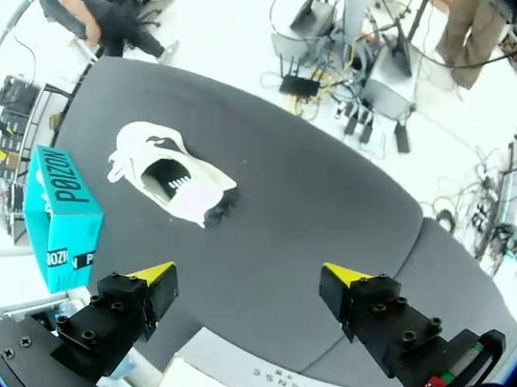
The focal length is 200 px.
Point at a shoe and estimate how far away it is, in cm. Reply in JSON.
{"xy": [189, 189], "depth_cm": 23.3}
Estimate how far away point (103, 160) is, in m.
0.44
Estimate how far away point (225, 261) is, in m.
0.32
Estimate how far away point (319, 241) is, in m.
0.29
